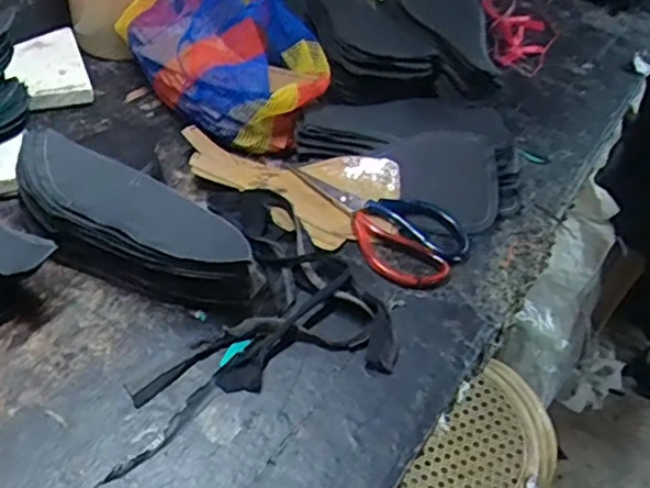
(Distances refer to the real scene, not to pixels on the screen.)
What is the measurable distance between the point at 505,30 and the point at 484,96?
24.4 centimetres

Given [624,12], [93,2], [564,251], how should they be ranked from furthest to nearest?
[564,251] > [624,12] > [93,2]

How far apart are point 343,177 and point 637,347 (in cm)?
127.7

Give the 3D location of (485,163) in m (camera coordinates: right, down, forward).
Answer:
(0.160, -0.081, 0.652)

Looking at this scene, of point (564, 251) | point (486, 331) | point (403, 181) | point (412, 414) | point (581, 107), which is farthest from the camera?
point (564, 251)

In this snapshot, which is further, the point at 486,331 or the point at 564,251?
the point at 564,251

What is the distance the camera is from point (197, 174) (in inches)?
24.74

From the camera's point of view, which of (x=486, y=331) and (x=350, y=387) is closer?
(x=350, y=387)

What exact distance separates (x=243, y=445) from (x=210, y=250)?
14.6 cm

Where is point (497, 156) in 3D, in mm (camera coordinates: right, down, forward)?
(175, -89, 663)

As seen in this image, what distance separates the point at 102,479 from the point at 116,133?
0.390m

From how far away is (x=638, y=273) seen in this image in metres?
1.283

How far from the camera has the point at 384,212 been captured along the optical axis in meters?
0.633

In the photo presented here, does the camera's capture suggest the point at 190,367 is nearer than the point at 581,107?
Yes

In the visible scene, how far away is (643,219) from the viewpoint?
1.208 m

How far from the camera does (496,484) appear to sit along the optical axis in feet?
2.689

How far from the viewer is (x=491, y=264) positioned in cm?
62.2

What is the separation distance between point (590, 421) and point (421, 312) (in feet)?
3.508

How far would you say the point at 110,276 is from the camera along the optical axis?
1.757 feet

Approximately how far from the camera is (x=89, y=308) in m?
0.519

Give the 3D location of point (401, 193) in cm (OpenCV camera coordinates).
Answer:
(7.6, -5.0, 64.5)

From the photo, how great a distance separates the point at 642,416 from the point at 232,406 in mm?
1280

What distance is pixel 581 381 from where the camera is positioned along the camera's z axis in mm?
1457
